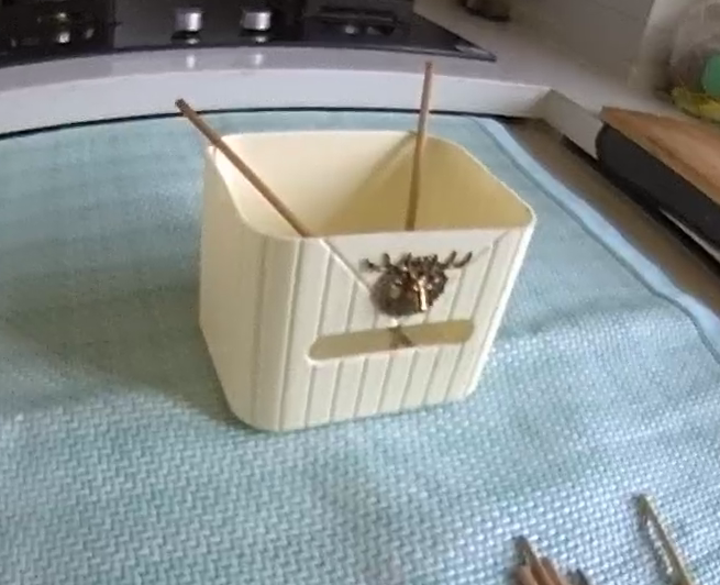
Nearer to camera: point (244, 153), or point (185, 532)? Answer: point (185, 532)
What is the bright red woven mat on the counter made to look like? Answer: The woven mat is light blue-green, not bright red.
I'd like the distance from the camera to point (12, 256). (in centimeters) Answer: 47.9 centimetres
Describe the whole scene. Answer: A cream container with ribbed sides and a dark metallic ornament on its front sits on a woven mat, with two thin sticks standing in it. A stove with shiny knobs is behind it, and a wooden board lies off to the right. The tips of a few more thin items show at the bottom right.
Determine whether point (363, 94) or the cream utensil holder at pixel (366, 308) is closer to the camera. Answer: the cream utensil holder at pixel (366, 308)
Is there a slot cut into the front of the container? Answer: Yes, a long horizontal one.
